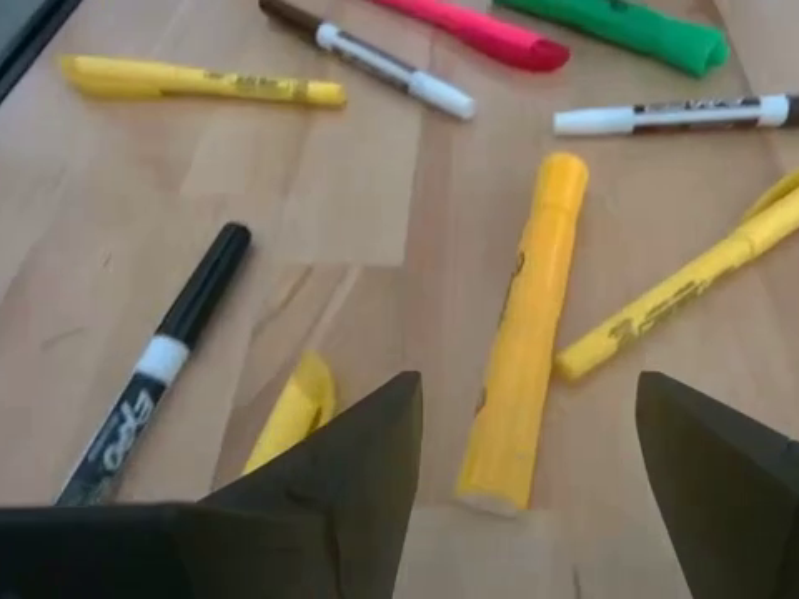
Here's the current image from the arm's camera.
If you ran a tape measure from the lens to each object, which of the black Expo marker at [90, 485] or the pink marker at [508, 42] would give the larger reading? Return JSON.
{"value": "the pink marker"}
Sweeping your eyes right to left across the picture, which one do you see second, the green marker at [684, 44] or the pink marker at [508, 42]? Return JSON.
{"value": "the pink marker"}
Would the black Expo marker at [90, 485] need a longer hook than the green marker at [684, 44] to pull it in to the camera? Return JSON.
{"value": "no"}
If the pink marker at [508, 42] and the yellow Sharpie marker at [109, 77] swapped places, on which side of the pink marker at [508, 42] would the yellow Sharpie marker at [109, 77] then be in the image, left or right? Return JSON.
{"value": "right"}
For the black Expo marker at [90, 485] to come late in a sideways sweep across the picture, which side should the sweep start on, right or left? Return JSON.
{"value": "right"}
